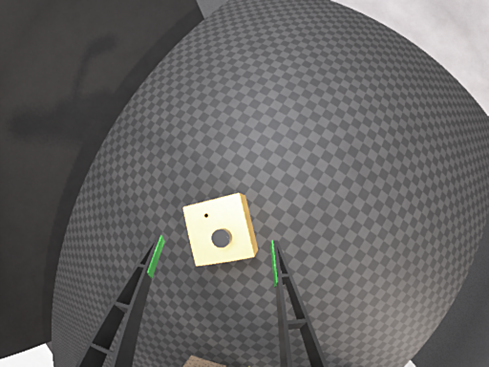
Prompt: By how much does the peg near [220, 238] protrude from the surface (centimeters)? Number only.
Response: 1

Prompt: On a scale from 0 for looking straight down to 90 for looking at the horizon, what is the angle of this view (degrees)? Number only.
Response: 13

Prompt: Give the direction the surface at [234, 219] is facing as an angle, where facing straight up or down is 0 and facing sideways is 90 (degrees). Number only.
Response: 0

